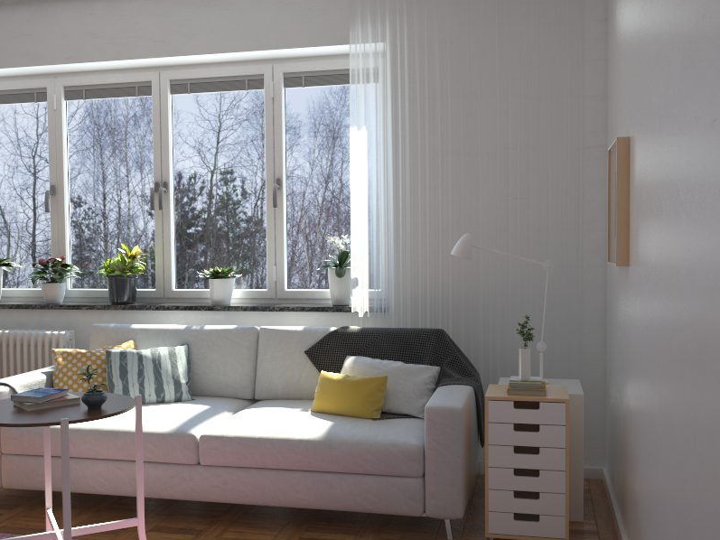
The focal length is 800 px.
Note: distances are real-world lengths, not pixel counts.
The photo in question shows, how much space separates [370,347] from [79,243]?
228cm

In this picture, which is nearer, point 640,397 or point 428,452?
point 640,397

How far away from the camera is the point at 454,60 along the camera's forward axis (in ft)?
14.5

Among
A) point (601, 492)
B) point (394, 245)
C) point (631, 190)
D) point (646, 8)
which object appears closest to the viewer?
point (646, 8)

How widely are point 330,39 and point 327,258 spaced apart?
1.30 meters

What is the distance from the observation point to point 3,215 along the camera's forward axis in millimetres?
5449

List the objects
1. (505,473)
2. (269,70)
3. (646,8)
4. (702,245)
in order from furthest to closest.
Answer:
(269,70)
(505,473)
(646,8)
(702,245)

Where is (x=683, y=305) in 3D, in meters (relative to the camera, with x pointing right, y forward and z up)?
(0.82, 2.03, -0.09)

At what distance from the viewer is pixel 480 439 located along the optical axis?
4.23m

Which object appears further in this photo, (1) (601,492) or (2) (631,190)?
(1) (601,492)

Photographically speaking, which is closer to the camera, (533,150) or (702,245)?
(702,245)

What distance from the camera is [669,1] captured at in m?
2.25

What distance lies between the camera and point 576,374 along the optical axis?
14.2 ft

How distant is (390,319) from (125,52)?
2.32 m

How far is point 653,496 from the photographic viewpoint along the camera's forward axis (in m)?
2.54

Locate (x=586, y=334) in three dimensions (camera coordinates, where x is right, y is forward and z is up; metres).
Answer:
(1.24, 4.39, -0.35)

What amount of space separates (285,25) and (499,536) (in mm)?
3053

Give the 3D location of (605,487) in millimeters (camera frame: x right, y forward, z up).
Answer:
(1280, 4171, -1133)

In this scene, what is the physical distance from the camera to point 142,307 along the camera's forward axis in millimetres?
4928

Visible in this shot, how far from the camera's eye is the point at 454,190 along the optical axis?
4432 mm

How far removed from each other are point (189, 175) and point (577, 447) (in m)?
2.92

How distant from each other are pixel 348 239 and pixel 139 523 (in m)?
2.21

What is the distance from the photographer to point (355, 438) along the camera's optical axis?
3.55 m
